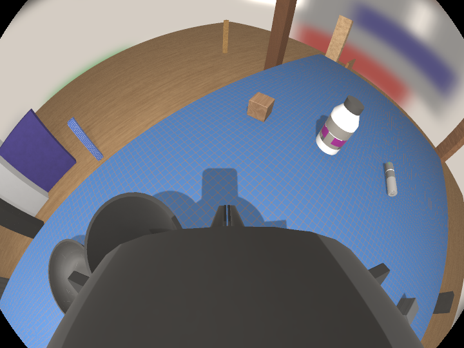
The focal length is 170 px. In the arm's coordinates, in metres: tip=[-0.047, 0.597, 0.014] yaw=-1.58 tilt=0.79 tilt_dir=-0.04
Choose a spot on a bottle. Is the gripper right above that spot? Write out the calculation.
Bottle: pixel (339, 125)
Going straight down, the gripper lands at: (225, 228)
Error right in the image ~ 0.165 m
Error up in the image ~ 0.117 m
Image right, in the arm's axes = (cos(yaw), sin(yaw)) = (cos(-1.58), sin(-1.58)) = (-0.009, -1.000)
Image up, in the arm's axes = (-sin(yaw), cos(yaw)) = (1.000, -0.009)
Move = error right * image right + error up * image up = 0.165 * (-0.009, -1.000) + 0.117 * (1.000, -0.009) = (0.116, -0.166) m
Target = tip + move = (-0.047, 0.597) + (0.116, -0.166) = (0.069, 0.431) m
Distance to move = sqrt(0.116**2 + (-0.166)**2) = 0.203 m
Lined up (within 0.02 m)? 0.203 >= 0.02, so no
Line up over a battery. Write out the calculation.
Battery: pixel (390, 179)
Going straight down, the gripper lands at: (225, 228)
Error right in the image ~ 0.312 m
Error up in the image ~ 0.049 m
Image right, in the arm's axes = (cos(yaw), sin(yaw)) = (cos(-1.58), sin(-1.58)) = (-0.009, -1.000)
Image up, in the arm's axes = (-sin(yaw), cos(yaw)) = (1.000, -0.009)
Move = error right * image right + error up * image up = 0.312 * (-0.009, -1.000) + 0.049 * (1.000, -0.009) = (0.046, -0.312) m
Target = tip + move = (-0.047, 0.597) + (0.046, -0.312) = (-0.001, 0.285) m
Distance to move = sqrt(0.046**2 + (-0.312)**2) = 0.315 m
Lined up before the move (within 0.02 m)? 0.315 >= 0.02, so no
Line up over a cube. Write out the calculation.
Cube: pixel (260, 106)
Going straight down, the gripper lands at: (225, 228)
Error right in the image ~ 0.058 m
Error up in the image ~ 0.179 m
Image right, in the arm's axes = (cos(yaw), sin(yaw)) = (cos(-1.58), sin(-1.58)) = (-0.009, -1.000)
Image up, in the arm's axes = (-sin(yaw), cos(yaw)) = (1.000, -0.009)
Move = error right * image right + error up * image up = 0.058 * (-0.009, -1.000) + 0.179 * (1.000, -0.009) = (0.178, -0.060) m
Target = tip + move = (-0.047, 0.597) + (0.178, -0.060) = (0.131, 0.537) m
Distance to move = sqrt(0.178**2 + (-0.060)**2) = 0.188 m
Lined up before the move (within 0.02 m)? 0.188 >= 0.02, so no
